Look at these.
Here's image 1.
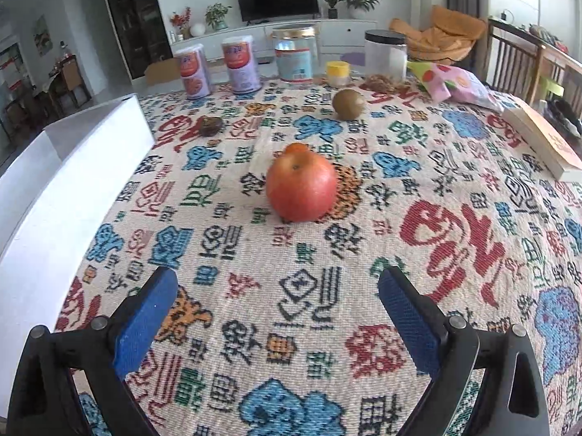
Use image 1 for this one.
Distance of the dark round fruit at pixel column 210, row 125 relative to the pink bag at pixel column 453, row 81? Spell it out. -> Forty-six centimetres
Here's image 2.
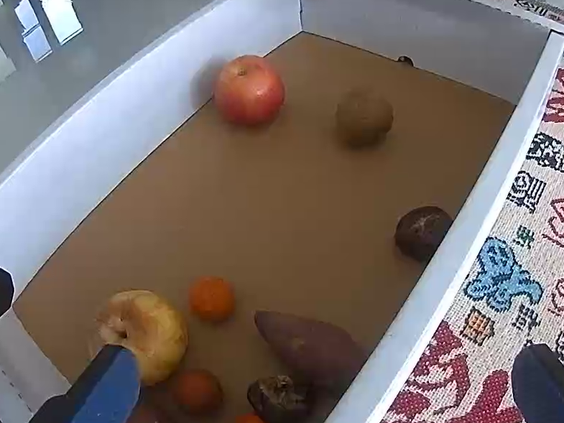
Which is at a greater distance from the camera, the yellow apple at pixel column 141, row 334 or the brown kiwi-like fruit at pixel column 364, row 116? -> The brown kiwi-like fruit
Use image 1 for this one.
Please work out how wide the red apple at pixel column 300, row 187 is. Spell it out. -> Seven centimetres
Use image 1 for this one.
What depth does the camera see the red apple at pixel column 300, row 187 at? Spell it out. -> Twenty-one centimetres
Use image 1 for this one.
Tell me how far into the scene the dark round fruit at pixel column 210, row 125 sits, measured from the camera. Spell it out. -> Thirty-seven centimetres
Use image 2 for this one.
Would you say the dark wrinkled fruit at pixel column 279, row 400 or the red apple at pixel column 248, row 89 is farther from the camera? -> The red apple
